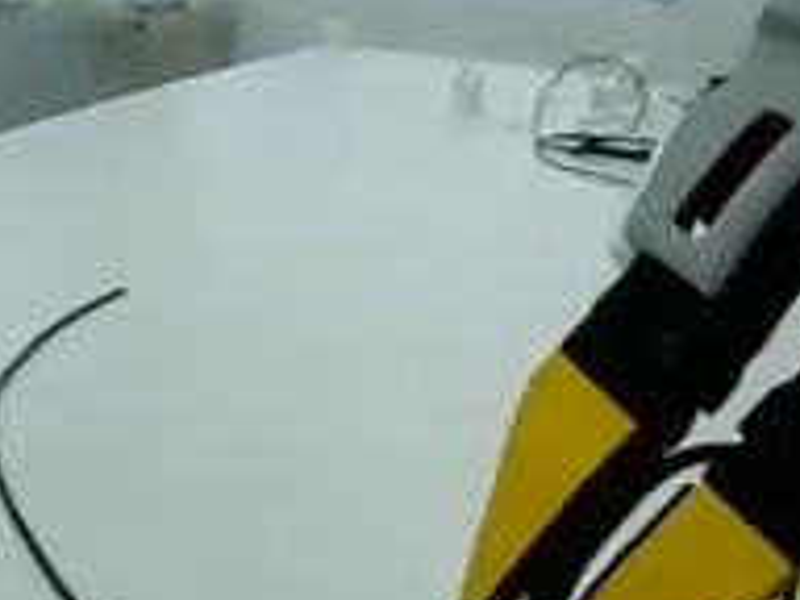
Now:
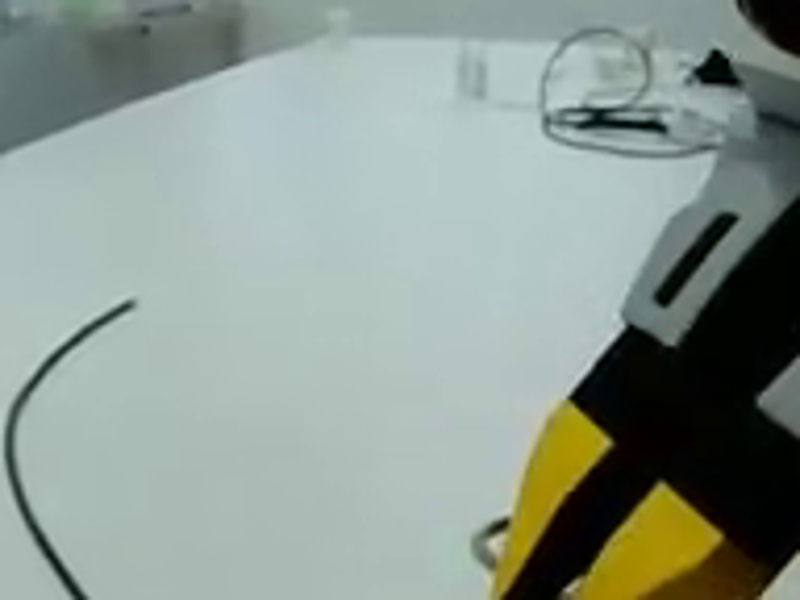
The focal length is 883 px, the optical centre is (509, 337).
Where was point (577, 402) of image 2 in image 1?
moved
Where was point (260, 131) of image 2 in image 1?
[253, 132]
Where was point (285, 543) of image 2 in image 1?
[272, 540]
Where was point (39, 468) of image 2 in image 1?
[20, 450]
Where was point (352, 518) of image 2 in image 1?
[340, 520]
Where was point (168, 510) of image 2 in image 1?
[153, 499]
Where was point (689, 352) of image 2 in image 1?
moved
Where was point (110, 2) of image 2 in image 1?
out of view
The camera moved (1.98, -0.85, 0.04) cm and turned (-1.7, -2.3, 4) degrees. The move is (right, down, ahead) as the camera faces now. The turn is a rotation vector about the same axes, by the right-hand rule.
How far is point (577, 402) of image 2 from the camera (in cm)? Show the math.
Same point in image 1: it moved, so can't triangulate
Estimated depth ≈ 20.2 cm
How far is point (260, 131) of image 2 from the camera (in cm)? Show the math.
Same point in image 1: (253, 132)
Lens distortion: too large to triangulate
Estimated depth ≈ 127.0 cm
